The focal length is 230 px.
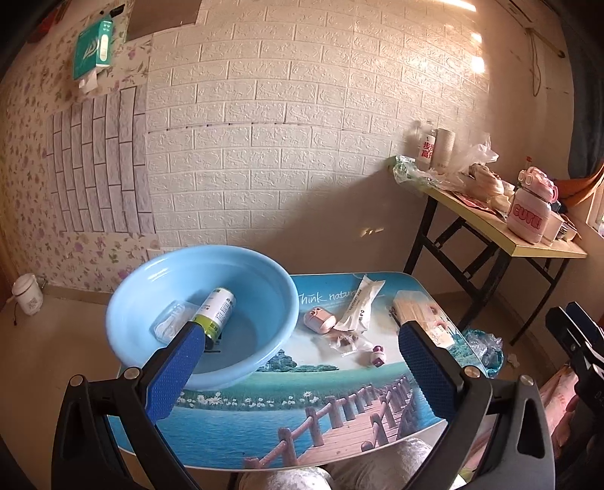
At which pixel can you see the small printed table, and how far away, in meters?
[339, 395], 0.257 meters

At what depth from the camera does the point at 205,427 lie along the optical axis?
0.649ft

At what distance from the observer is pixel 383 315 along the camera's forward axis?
0.398 metres

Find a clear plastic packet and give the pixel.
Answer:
[170,322]

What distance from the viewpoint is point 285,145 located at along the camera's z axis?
2.307 feet

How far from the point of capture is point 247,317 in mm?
358

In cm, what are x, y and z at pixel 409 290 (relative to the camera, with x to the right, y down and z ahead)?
(23.7, 7.5, 47.1)

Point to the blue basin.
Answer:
(125, 301)

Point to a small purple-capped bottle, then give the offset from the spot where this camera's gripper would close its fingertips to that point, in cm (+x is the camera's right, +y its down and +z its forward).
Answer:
(377,356), offset (10.8, 10.8, 16.4)

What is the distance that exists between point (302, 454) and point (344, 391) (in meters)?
0.104

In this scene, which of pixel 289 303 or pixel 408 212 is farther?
pixel 408 212

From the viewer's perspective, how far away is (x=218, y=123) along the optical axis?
2.067 feet

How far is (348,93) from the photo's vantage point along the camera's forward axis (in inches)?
24.40

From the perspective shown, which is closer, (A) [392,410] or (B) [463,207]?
(A) [392,410]

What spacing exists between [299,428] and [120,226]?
3.242 feet

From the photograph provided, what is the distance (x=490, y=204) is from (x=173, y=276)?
796 millimetres

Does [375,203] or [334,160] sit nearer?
[334,160]

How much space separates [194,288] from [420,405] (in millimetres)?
396

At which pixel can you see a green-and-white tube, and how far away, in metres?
[217, 310], 0.310 metres

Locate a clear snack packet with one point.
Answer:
(345, 341)

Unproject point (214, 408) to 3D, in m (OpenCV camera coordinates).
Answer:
(-0.105, 0.184, 0.223)

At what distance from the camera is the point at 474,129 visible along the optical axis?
69.6cm

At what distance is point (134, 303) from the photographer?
0.872 feet
